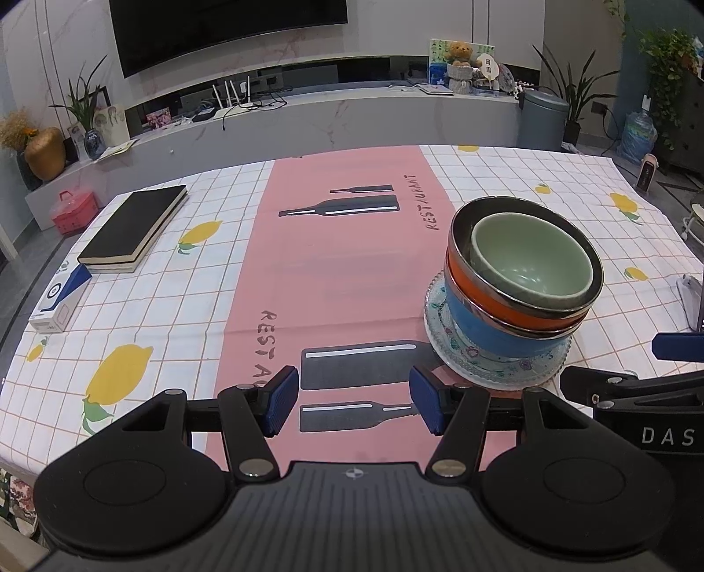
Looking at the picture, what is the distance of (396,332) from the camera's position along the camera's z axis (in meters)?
0.313

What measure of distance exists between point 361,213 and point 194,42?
155.2 centimetres

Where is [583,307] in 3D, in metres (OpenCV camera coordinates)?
(0.152, 0.009, 0.176)

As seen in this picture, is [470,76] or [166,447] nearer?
[166,447]

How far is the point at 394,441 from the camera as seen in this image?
23.8 cm

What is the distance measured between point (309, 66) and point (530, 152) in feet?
4.524

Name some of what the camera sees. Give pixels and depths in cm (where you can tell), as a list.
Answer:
- black book [132, 229]: 45.1 cm
- pink runner [343, 273]: 37.7 cm
- small white-and-blue box [60, 299]

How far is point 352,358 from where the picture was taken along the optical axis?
29.6 centimetres

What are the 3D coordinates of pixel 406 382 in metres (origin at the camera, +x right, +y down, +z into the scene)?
(0.047, 0.076, 0.274)

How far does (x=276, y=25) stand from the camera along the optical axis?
1.159 metres

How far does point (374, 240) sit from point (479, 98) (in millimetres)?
1469

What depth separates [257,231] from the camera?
0.449m

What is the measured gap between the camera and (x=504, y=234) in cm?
23.9

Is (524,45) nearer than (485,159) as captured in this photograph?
No

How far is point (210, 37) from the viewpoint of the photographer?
1.139 meters

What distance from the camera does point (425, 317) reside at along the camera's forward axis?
29.6 centimetres

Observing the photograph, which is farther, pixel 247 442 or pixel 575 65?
pixel 575 65

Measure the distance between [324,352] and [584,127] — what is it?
8.243ft
